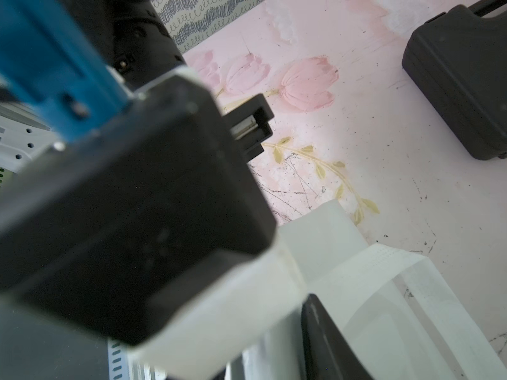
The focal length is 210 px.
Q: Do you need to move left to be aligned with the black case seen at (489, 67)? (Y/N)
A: N
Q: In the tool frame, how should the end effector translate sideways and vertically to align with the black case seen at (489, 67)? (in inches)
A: 10.5 inches to the right; 3.6 inches up
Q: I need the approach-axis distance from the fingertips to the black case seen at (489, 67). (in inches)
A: 8.8 inches
